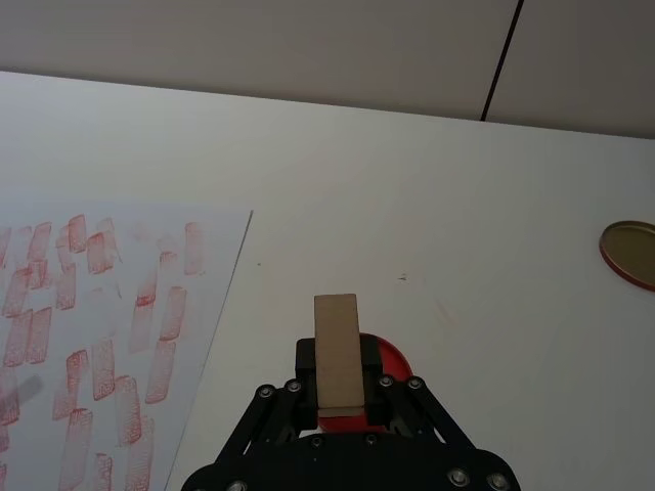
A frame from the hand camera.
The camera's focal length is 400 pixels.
Taking depth into account, the stamp at (x=338, y=342) and the surface at (x=469, y=463) are 0.067 m apart.
The surface at (x=117, y=82) and the surface at (x=15, y=229) sit about 0.221 m from each other.
Seen from the camera, the surface at (x=181, y=257) lies at a depth of 0.297 m.
Comparing the stamp at (x=338, y=342) with the surface at (x=469, y=463), the nearer to the camera is the surface at (x=469, y=463).
